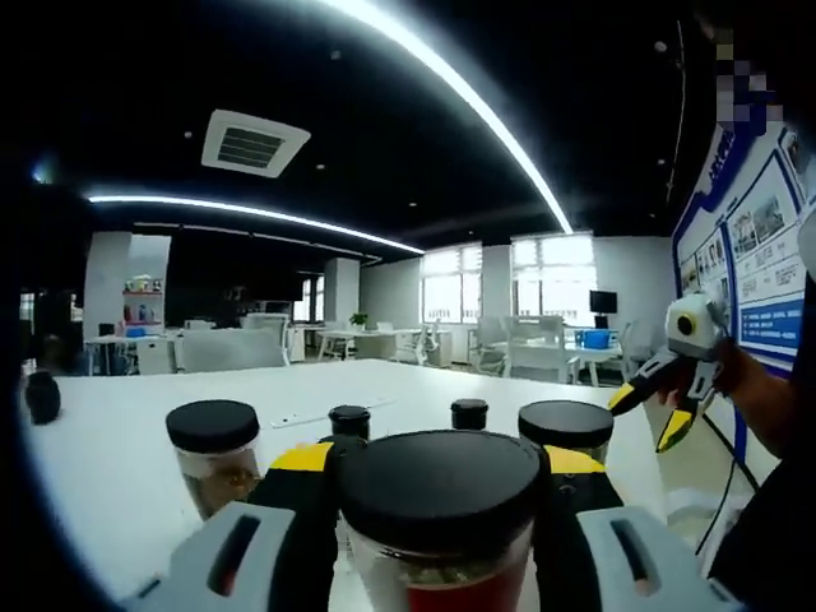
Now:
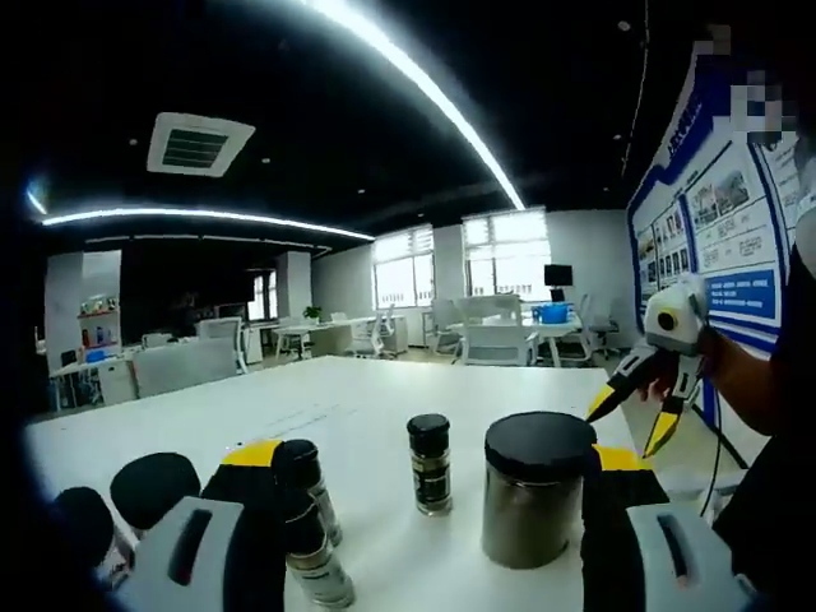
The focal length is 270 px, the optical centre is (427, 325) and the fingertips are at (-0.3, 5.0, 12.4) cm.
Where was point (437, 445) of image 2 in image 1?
[476, 423]
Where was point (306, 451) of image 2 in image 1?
[359, 415]
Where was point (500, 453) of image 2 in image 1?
[533, 423]
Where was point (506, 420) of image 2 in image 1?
[539, 403]
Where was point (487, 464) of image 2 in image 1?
[518, 435]
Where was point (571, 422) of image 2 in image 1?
[595, 410]
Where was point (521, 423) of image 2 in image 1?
[548, 406]
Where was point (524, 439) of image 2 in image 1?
[555, 416]
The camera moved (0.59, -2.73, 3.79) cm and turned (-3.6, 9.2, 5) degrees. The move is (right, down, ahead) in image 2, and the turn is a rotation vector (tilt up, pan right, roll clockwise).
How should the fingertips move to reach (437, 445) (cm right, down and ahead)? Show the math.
Same point in image 1: (476, 423)
Lens distortion: too large to triangulate
Estimated depth ≈ 22.2 cm
Right of the camera ≈ 0.9 cm
Down from the camera ≈ 10.6 cm
Offset = (right, down, depth) − fingertips = (0.9, 10.6, 22.2) − (-0.3, 5.0, 12.4) = (1.2, 5.6, 9.8) cm
Would closing now pinch that exact spot? no
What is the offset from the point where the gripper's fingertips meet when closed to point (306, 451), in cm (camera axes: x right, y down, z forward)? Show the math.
Same point in image 1: (359, 415)
Lens distortion: too large to triangulate
Estimated depth ≈ 18.1 cm
Right of the camera ≈ -9.6 cm
Down from the camera ≈ 10.0 cm
Offset = (right, down, depth) − fingertips = (-9.6, 10.0, 18.1) − (-0.3, 5.0, 12.4) = (-9.3, 5.0, 5.7) cm
Would closing now pinch that exact spot? no
